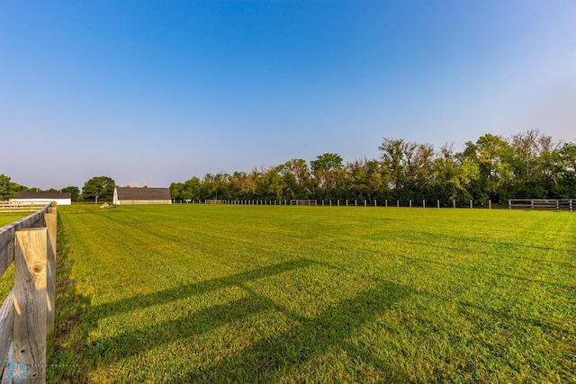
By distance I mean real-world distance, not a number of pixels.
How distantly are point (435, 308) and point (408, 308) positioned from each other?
312mm

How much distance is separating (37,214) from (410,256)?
249 inches

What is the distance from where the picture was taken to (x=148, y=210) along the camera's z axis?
29422 mm

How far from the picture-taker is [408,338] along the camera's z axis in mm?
2434

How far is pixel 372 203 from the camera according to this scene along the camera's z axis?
139 feet

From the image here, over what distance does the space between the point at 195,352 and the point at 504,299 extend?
361 cm

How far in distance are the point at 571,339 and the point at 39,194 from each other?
99199mm

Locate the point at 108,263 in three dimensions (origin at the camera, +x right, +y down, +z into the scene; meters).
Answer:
(-3.78, 1.50, 5.57)

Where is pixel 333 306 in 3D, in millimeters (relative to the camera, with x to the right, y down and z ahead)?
(541, 1362, 3150)

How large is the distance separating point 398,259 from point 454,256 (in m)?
1.24

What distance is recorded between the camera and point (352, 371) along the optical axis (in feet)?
6.60

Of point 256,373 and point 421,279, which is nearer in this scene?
point 256,373

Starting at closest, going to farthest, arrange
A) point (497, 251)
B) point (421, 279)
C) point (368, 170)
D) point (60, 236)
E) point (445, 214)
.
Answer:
point (421, 279), point (497, 251), point (60, 236), point (445, 214), point (368, 170)

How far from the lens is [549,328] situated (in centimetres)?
255

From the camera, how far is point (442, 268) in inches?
184

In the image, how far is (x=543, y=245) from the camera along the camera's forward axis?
663 cm

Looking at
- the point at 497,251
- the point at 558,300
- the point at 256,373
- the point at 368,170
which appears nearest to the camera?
the point at 256,373

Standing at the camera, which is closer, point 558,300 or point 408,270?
point 558,300

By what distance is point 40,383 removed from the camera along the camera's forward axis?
64.1 inches

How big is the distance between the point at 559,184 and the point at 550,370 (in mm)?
39235

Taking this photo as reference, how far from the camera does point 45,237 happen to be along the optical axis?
164cm

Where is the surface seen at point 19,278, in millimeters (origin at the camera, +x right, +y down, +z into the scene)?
(-1532, 493, 1508)

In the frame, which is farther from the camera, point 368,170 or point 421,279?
point 368,170
